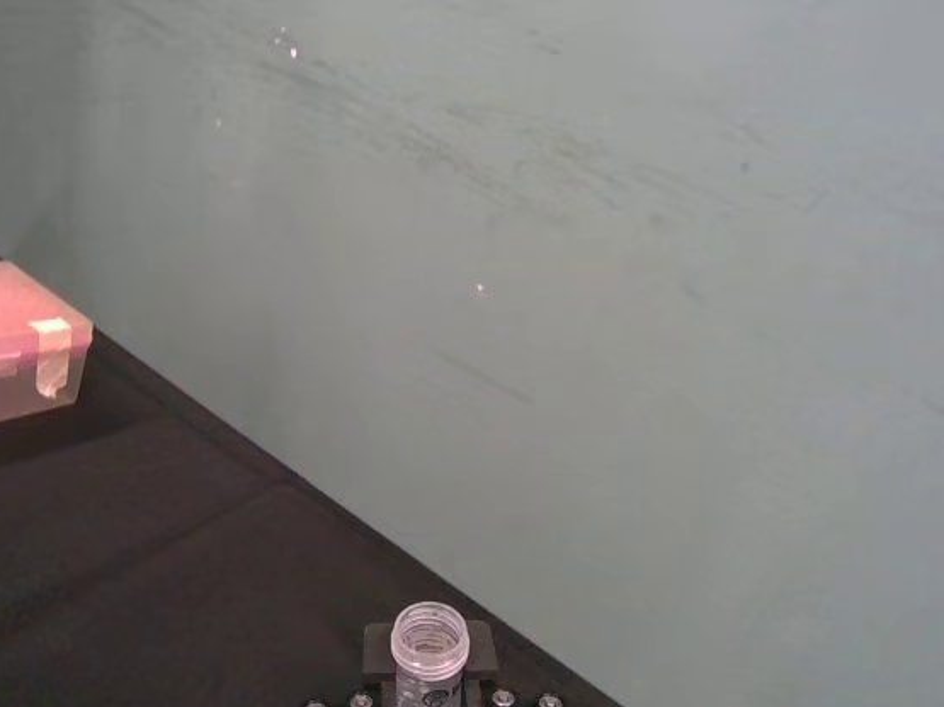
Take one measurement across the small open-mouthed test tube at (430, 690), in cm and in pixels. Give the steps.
Physical size ≈ 1.4 cm
Edge pixels: (397, 690), (461, 690)
Size in the image = 461 − 397 = 64 px
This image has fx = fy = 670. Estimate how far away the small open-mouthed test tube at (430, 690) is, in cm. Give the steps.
Distance from the camera = focal length × physical size / size in the image = 670 × 1.4 / 64 = 14.7 cm
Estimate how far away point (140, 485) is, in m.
0.37
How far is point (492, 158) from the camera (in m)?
0.66
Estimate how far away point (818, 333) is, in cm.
56.3
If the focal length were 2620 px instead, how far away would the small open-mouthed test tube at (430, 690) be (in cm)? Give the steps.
Distance from the camera = focal length × physical size / size in the image = 2620 × 1.4 / 64 = 57.3 cm
